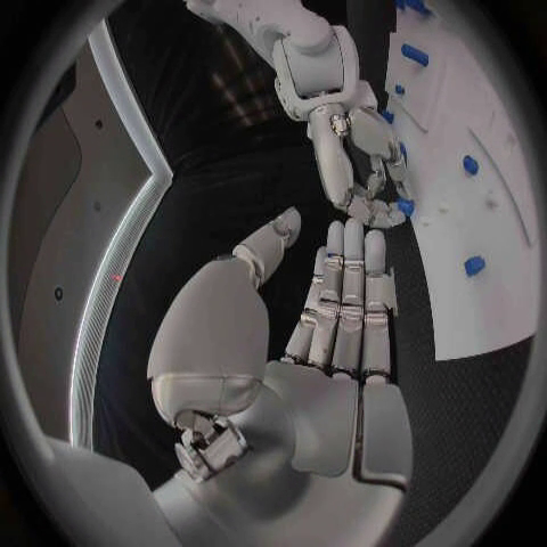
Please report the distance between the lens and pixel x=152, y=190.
approx. 127.1 centimeters
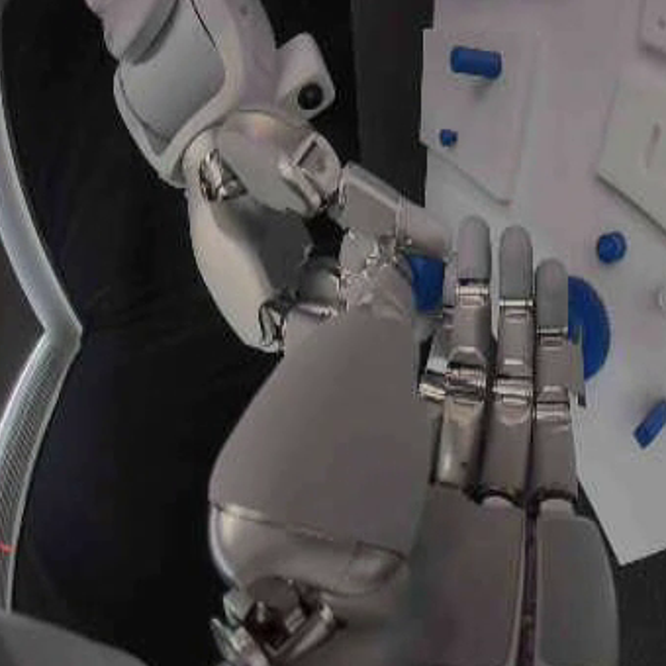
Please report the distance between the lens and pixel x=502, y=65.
approx. 12.1 centimeters
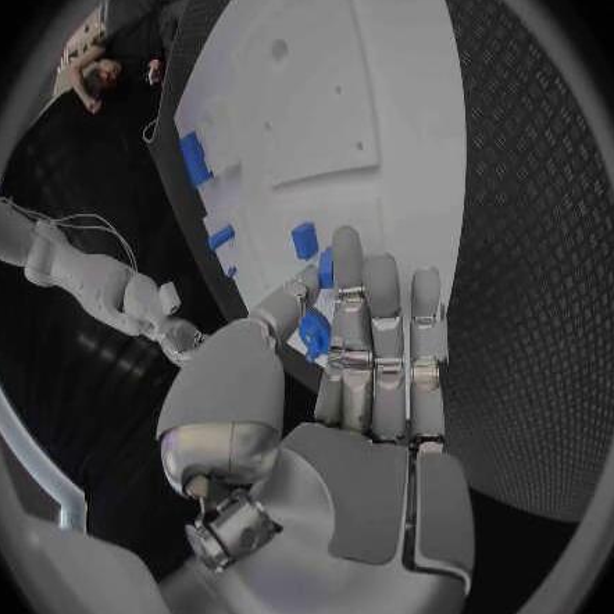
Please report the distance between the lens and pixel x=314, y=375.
approx. 36.2 centimeters
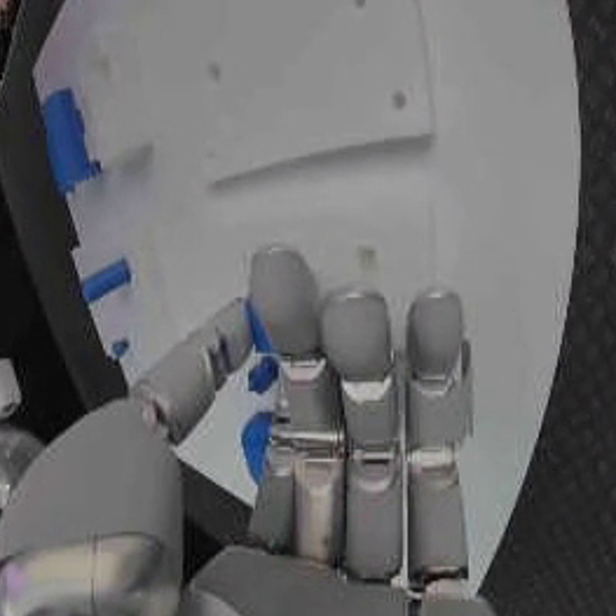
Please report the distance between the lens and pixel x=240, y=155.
approx. 13.6 centimeters
